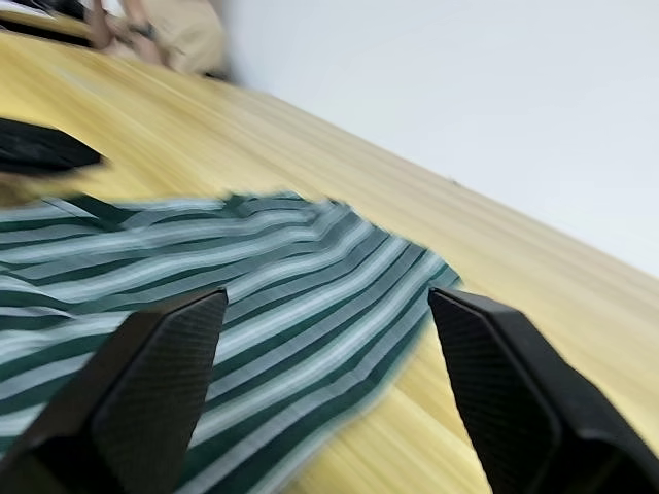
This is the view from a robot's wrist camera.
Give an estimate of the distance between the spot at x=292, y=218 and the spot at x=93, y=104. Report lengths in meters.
0.339

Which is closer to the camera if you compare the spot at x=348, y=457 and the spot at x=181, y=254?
spot at x=348, y=457

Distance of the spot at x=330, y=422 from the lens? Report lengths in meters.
0.154

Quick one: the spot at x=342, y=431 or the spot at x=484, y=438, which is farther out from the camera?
spot at x=342, y=431

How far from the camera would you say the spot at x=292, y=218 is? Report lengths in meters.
0.322

